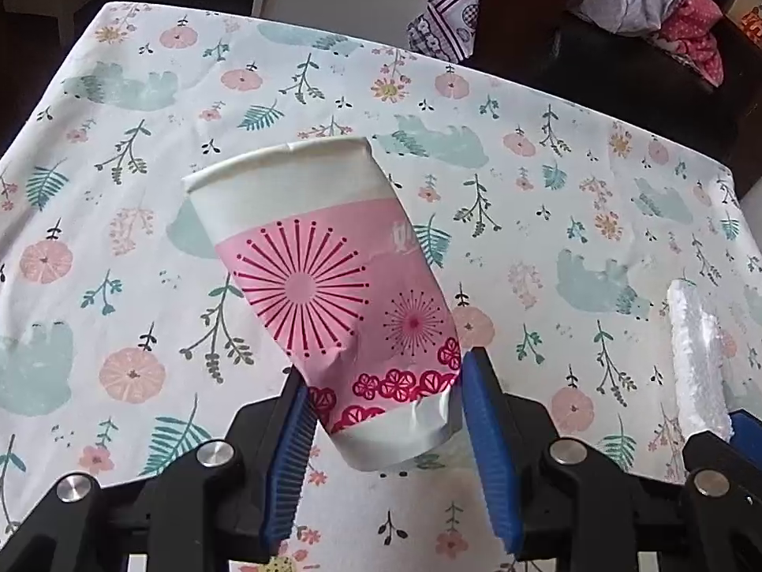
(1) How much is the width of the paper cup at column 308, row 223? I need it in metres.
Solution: 0.044 m
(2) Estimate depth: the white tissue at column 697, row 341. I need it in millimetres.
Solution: 199 mm
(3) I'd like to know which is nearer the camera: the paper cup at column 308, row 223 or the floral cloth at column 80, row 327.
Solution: The paper cup
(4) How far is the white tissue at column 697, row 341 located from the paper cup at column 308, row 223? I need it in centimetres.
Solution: 19.5 cm
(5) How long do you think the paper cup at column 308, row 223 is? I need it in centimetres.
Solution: 8.5 cm
